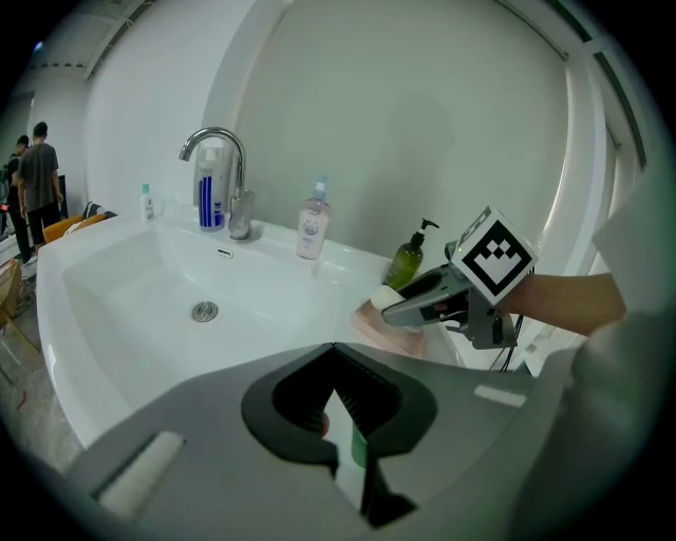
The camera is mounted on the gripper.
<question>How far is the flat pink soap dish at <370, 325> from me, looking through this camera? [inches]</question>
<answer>9.2in</answer>
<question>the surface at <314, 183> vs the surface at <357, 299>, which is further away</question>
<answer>the surface at <314, 183></answer>
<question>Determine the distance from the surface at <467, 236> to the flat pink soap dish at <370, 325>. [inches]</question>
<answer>7.0in</answer>
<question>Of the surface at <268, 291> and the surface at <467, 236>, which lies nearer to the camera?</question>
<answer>the surface at <467, 236></answer>
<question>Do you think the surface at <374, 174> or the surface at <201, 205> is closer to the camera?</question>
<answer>the surface at <201, 205></answer>
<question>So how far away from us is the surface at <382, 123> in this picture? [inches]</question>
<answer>16.2in</answer>
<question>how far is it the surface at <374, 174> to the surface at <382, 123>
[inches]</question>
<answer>7.3in</answer>
